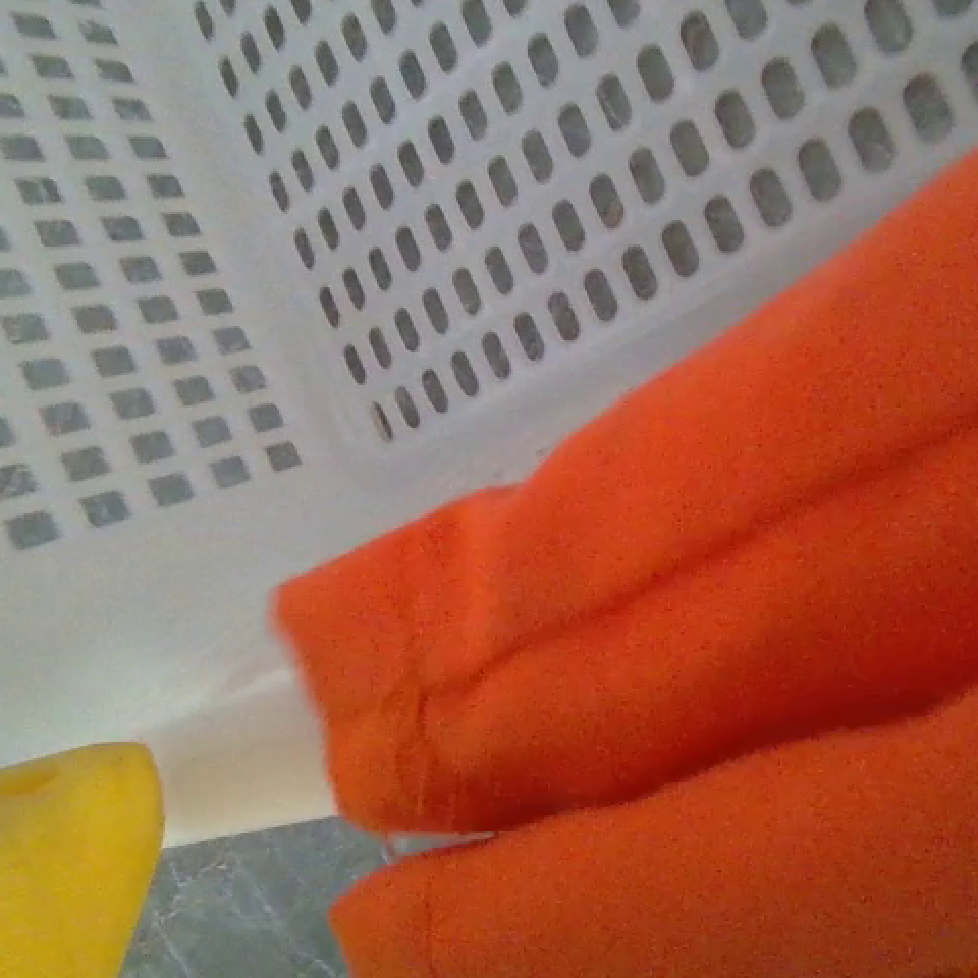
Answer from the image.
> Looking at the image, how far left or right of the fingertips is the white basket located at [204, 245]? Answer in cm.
left by 8.9 cm
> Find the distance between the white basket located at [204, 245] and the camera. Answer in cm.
19.7 cm
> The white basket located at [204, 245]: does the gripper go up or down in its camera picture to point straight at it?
up
